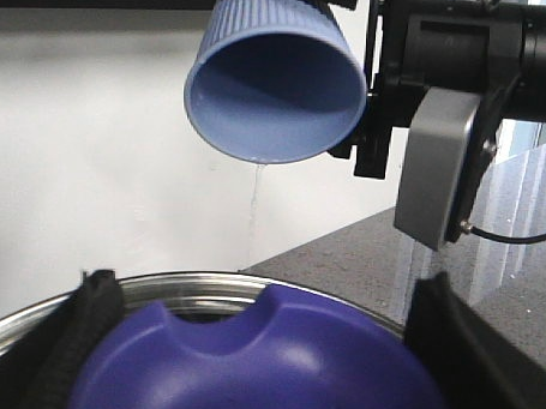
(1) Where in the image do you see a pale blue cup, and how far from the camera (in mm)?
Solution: (275,78), 308 millimeters
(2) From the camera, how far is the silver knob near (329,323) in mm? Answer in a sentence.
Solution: I'd need a view that shows the silver knob, and this one doesn't.
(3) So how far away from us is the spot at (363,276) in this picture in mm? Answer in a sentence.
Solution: The spot at (363,276) sits about 694 millimeters away.
